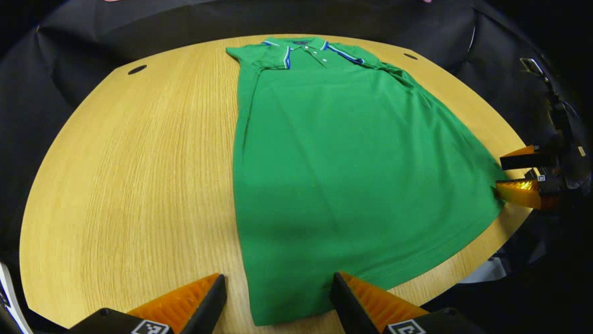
What's the distance to the bench located at (124, 172) from the camera position? Answer: About 17 cm
Checking: how far is the bench located at (124, 172) from the shirt located at (338, 165)? Answer: About 21 cm
How far is the spot at (360, 71) from where the picture was taken? Answer: About 33 cm
does the shirt located at (338, 165) exceed 40 cm in distance from the camera
(Y/N) Answer: N
camera to the spot at (408, 55) distance pls Answer: About 55 cm
Need the closer of the spot at (322, 48) and the spot at (205, 82) to the camera. Answer: The spot at (205, 82)
Which one's further back, the spot at (361, 324) or the spot at (304, 145)? Answer: The spot at (304, 145)
Depth to the spot at (377, 234), please. Answer: About 14 cm
